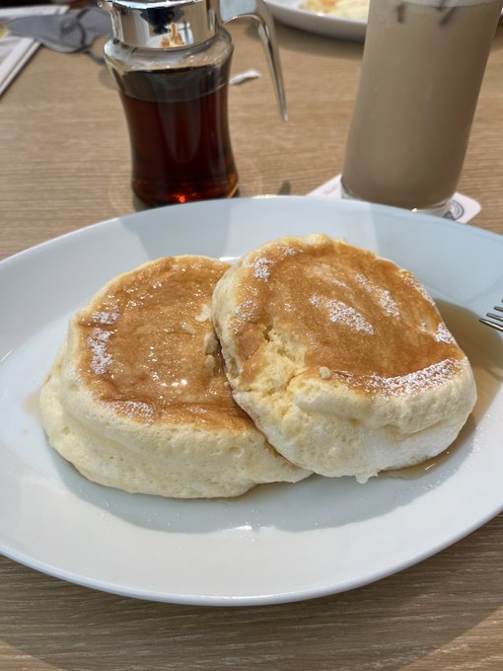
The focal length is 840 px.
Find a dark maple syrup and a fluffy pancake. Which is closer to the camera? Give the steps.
Dark maple syrup: pixel (179, 134), depth ≈ 45.9 cm
Fluffy pancake: pixel (155, 391), depth ≈ 34.0 cm
Comparison: 34.0 < 45.9
Closer to the camera: fluffy pancake
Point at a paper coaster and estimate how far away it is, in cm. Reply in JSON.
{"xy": [456, 204], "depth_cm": 49.4}
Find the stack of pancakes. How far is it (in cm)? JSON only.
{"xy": [259, 377], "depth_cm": 33.2}
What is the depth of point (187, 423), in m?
0.325
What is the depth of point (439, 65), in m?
0.413
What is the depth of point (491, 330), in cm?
39.4
